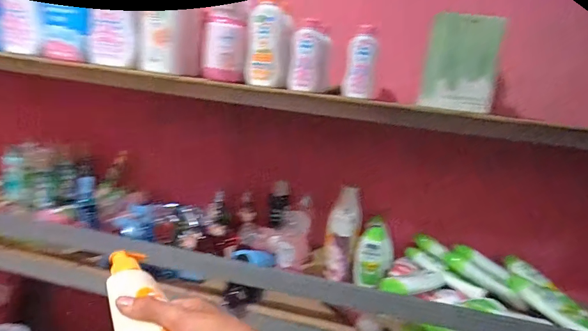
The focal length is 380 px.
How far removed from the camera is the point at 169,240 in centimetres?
72.3

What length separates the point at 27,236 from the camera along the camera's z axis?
2.321ft

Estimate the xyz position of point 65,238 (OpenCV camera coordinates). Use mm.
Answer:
(-413, 132, 677)

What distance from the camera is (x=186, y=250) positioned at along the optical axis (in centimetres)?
68.6

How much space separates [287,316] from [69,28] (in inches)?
25.68

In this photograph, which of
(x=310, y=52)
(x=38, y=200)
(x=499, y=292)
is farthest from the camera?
(x=38, y=200)

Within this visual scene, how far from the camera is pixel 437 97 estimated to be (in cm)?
64.9

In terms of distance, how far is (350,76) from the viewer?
658mm

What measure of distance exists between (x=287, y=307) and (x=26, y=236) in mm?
512

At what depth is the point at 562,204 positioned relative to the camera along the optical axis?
2.798 ft

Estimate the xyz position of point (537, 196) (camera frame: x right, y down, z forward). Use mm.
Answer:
(612, 78, 944)

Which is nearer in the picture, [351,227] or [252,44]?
[252,44]

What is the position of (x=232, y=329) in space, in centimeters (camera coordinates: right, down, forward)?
(-6.0, 16.1, 36.8)

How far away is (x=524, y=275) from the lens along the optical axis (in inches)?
29.52

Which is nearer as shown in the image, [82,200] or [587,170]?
[587,170]

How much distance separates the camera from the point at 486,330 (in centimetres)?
55.0

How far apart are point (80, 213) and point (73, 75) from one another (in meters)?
0.273

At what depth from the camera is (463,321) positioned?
1.832 ft

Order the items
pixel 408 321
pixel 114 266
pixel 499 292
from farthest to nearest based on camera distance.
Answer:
pixel 499 292, pixel 408 321, pixel 114 266

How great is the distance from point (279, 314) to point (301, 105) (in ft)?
1.280

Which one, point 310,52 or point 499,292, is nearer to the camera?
point 310,52

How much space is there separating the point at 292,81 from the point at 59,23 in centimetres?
45.1

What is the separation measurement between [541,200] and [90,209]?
1.033 meters
